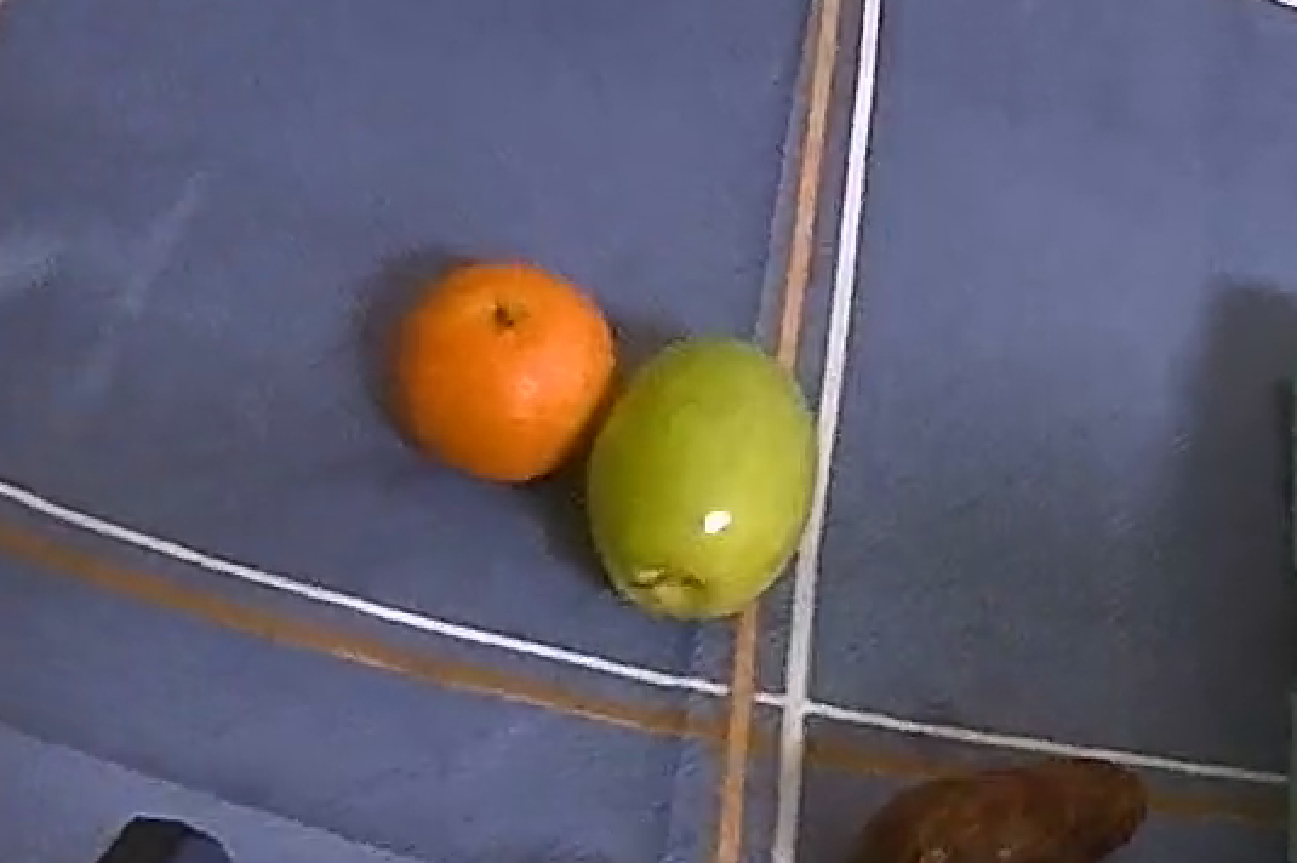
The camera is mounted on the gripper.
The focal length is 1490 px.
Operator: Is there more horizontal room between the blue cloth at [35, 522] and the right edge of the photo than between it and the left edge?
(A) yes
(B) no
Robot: (A)
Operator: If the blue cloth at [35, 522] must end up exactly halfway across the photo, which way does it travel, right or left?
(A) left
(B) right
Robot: (B)
